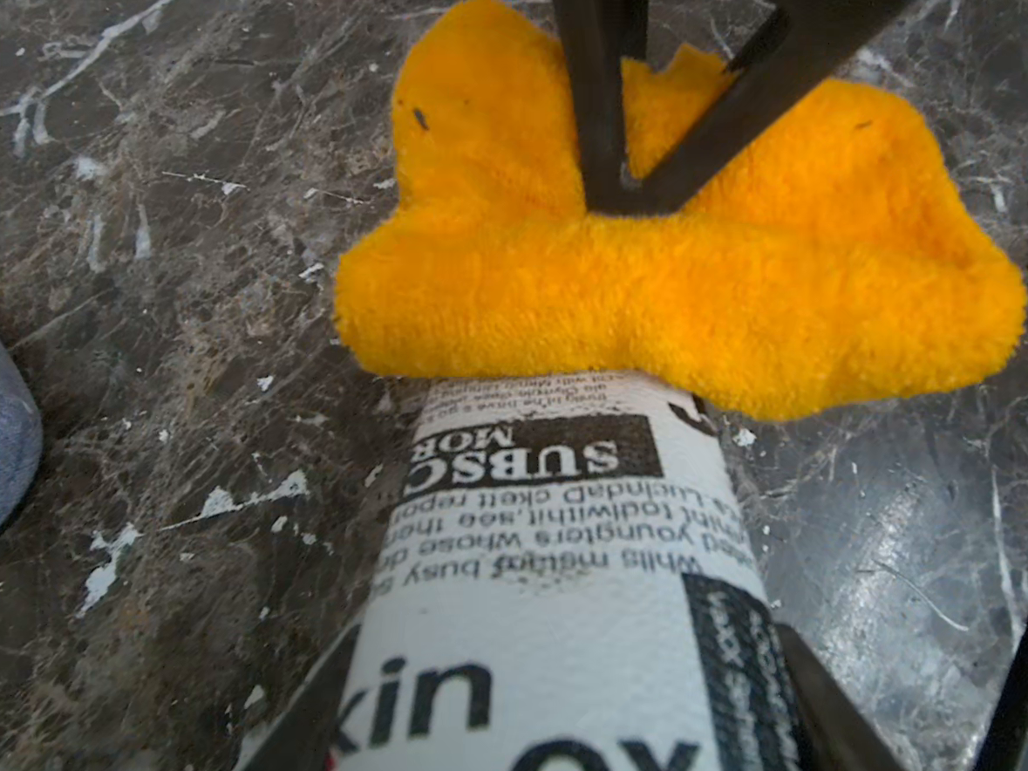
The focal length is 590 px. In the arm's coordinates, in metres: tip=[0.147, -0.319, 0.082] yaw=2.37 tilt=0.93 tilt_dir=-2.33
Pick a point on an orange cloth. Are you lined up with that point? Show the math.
Orange cloth: at (690, 295)
Where the gripper would land if lowered vertically: (568, 658)
Error right in the picture ≈ 0.023 m
Error up in the picture ≈ 0.056 m
Picture right, in the arm's axes = (cos(yaw), sin(yaw)) = (cos(2.37), sin(2.37)) = (-0.717, 0.697)
Picture up, in the arm's axes = (-sin(yaw), cos(yaw)) = (-0.697, -0.717)
Move = error right × picture right + error up × picture up = 0.023 × (-0.717, 0.697) + 0.056 × (-0.697, -0.717) = (-0.056, -0.024) m
New position = tip + move = (0.147, -0.319) + (-0.056, -0.024) = (0.091, -0.343) m
Distance to move = √((-0.056)² + (-0.024)²) = 0.061 m
Lined up (within 0.02 m)? 0.061 ≥ 0.02, so no
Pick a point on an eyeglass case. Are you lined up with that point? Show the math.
Eyeglass case: at (554, 530)
Where the gripper would land if lowered vertically: (568, 658)
Error right in the picture ≈ -0.001 m
Error up in the picture ≈ 0.016 m
Picture right, in the arm's axes = (cos(yaw), sin(yaw)) = (cos(2.37), sin(2.37)) = (-0.717, 0.697)
Picture up, in the arm's axes = (-sin(yaw), cos(yaw)) = (-0.697, -0.717)
Move = error right × picture right + error up × picture up = -0.001 × (-0.717, 0.697) + 0.016 × (-0.697, -0.717) = (-0.010, -0.012) m
New position = tip + move = (0.147, -0.319) + (-0.010, -0.012) = (0.137, -0.331) m
Distance to move = √((-0.010)² + (-0.012)²) = 0.016 m
Lined up (within 0.02 m)? 0.016 < 0.02, so yes
